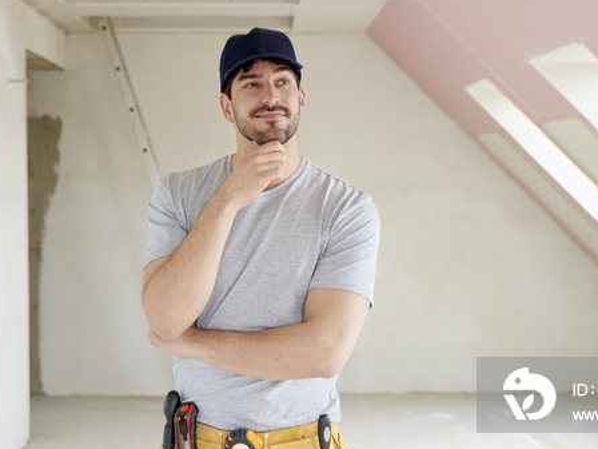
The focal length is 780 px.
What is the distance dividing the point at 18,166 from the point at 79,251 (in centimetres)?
157

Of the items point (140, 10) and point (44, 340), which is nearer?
point (140, 10)

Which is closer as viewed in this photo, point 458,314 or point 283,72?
point 283,72

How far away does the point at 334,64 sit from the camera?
5949 mm

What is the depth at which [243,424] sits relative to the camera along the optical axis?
1.56 metres

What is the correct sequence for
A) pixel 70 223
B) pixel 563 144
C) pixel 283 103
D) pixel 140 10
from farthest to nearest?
1. pixel 70 223
2. pixel 140 10
3. pixel 563 144
4. pixel 283 103

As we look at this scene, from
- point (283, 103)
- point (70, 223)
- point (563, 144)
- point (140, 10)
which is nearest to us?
point (283, 103)

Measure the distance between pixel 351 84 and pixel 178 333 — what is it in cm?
468

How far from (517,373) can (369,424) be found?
1531mm

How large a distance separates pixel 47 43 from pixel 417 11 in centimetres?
255

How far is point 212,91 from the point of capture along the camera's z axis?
5.94 m

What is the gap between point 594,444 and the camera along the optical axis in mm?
4825

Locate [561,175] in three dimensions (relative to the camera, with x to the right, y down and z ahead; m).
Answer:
(1.65, -0.31, 4.99)

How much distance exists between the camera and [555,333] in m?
6.10

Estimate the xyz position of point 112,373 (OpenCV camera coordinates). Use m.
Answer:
(-1.44, 1.15, 6.04)

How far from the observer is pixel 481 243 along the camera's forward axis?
609 centimetres

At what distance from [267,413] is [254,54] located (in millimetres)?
711

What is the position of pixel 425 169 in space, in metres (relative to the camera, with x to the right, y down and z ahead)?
(0.97, -0.43, 6.07)

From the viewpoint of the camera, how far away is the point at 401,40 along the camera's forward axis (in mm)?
5219

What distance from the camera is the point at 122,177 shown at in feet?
19.5

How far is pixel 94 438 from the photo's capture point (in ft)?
16.2

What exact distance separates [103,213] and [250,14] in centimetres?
193

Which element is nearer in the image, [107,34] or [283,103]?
[283,103]
